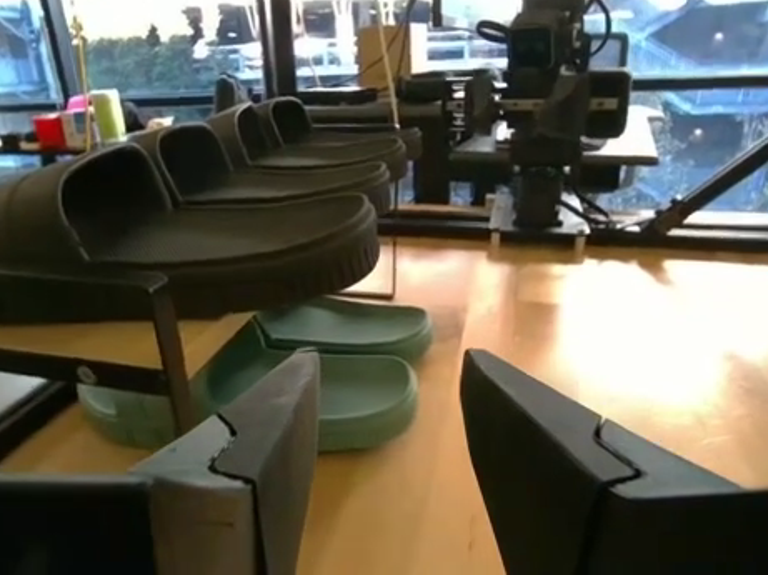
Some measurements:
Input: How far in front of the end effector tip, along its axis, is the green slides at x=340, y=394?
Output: 0.239 m.
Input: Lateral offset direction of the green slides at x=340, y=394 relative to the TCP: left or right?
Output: Left.
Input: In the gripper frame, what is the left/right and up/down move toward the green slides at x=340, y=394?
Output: Left by 0.014 m / down by 0.154 m.
